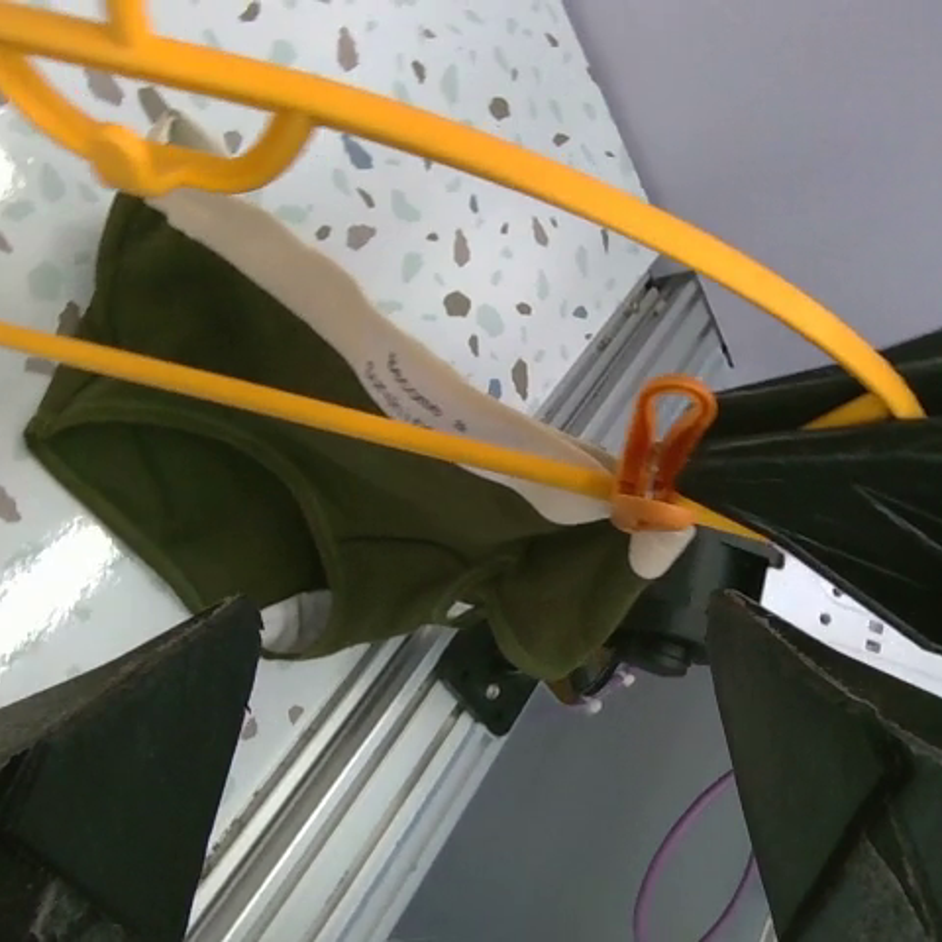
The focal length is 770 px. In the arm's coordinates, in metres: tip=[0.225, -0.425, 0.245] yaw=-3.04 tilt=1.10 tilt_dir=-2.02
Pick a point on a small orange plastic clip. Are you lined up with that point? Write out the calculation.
Small orange plastic clip: pixel (656, 456)
Spot straight below the gripper: (89, 543)
Offset right in the picture ≈ 0.047 m
Offset up in the picture ≈ 0.030 m
Picture right, in the arm's axes = (cos(yaw), sin(yaw)) = (cos(-3.04), sin(-3.04)) = (-0.995, -0.101)
Picture up, in the arm's axes = (-sin(yaw), cos(yaw)) = (0.101, -0.995)
Move = offset right * picture right + offset up * picture up = 0.047 * (-0.995, -0.101) + 0.030 * (0.101, -0.995) = (-0.044, -0.035) m
Goal = tip + move = (0.225, -0.425) + (-0.044, -0.035) = (0.181, -0.460) m
Distance to move = sqrt((-0.044)^2 + (-0.035)^2) = 0.056 m
Lined up (within 0.02 m)? 0.056 >= 0.02, so no
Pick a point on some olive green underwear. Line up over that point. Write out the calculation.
Olive green underwear: pixel (240, 471)
Spot straight below the gripper: (89, 543)
Offset right in the picture ≈ 0.059 m
Offset up in the picture ≈ 0.030 m
Picture right, in the arm's axes = (cos(yaw), sin(yaw)) = (cos(-3.04), sin(-3.04)) = (-0.995, -0.101)
Picture up, in the arm's axes = (-sin(yaw), cos(yaw)) = (0.101, -0.995)
Move = offset right * picture right + offset up * picture up = 0.059 * (-0.995, -0.101) + 0.030 * (0.101, -0.995) = (-0.056, -0.036) m
Goal = tip + move = (0.225, -0.425) + (-0.056, -0.036) = (0.169, -0.461) m
Distance to move = sqrt((-0.056)^2 + (-0.036)^2) = 0.067 m
Lined up already (within 0.02 m)? 0.067 >= 0.02, so no
